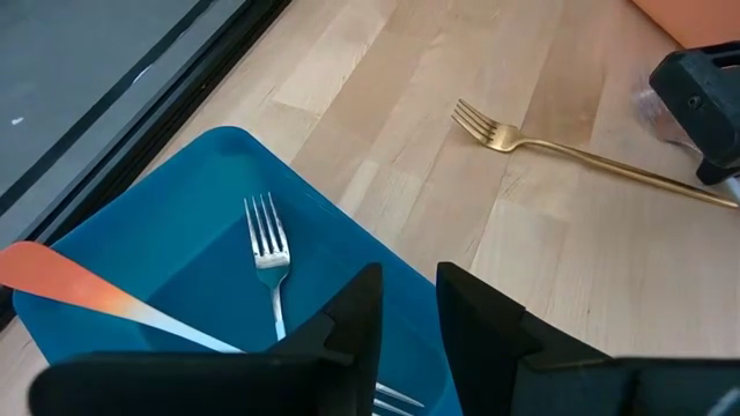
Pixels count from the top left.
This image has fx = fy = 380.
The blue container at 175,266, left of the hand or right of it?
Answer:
left
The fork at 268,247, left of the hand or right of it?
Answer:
left
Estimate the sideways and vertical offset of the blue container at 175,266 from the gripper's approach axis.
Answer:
left by 13.4 centimetres, down by 5.6 centimetres
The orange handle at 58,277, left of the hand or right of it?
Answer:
left
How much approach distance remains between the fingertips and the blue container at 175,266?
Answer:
about 10.9 centimetres
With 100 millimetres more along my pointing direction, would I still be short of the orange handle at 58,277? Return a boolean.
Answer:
false
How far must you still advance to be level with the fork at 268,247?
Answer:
about 11.4 centimetres
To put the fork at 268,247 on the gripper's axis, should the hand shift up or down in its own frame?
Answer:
down
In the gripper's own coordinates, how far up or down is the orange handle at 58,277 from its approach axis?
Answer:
down by 3.0 centimetres
